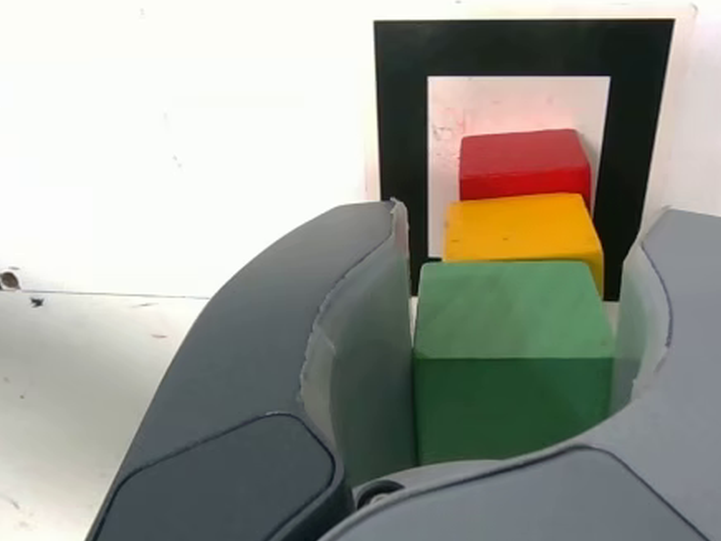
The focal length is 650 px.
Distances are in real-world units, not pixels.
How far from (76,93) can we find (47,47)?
18 millimetres

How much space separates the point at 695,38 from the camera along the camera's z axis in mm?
200

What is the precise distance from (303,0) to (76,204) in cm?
12.4

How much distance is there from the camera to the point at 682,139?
21.6cm

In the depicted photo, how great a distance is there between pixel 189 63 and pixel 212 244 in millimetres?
71

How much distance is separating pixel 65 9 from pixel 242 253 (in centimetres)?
10.6

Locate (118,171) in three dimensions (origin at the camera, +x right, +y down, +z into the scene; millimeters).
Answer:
(-93, -38, 254)

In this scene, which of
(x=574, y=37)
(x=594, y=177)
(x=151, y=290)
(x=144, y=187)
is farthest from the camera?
(x=151, y=290)

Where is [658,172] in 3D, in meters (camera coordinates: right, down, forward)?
(0.106, -0.035, 0.222)

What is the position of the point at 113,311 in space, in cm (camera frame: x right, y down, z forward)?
(-10.7, 1.8, 28.8)

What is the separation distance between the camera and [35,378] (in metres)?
0.314

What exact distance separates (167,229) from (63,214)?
0.043 metres

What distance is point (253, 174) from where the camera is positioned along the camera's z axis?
246 millimetres

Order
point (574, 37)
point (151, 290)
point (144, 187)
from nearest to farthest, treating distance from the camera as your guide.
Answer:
point (574, 37) → point (144, 187) → point (151, 290)

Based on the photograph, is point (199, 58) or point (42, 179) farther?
point (42, 179)

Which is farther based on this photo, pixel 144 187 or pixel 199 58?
pixel 144 187

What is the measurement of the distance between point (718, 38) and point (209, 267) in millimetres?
204

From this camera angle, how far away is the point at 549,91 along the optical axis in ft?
0.705

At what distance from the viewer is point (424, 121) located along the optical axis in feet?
0.743

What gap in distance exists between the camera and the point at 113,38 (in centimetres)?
23.0

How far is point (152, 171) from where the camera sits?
252 mm

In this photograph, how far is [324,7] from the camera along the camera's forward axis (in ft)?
0.700

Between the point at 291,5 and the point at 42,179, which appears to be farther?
the point at 42,179
